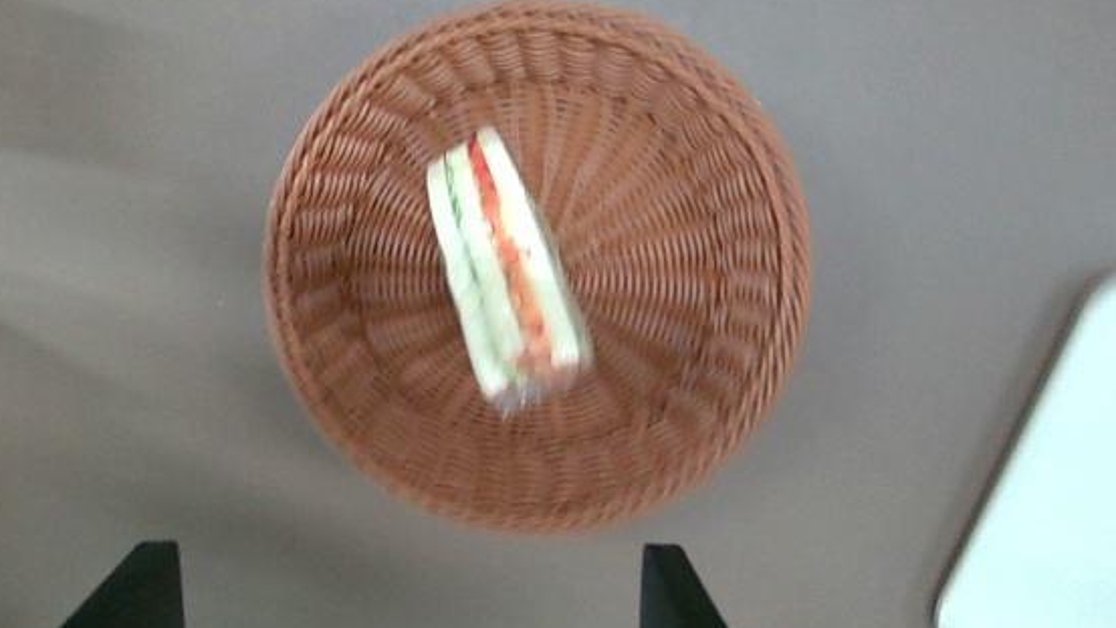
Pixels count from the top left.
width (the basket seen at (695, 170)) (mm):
289
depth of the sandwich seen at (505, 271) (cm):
38.0
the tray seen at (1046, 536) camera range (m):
0.493
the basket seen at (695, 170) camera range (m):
0.443
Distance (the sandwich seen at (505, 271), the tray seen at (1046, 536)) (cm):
40.0
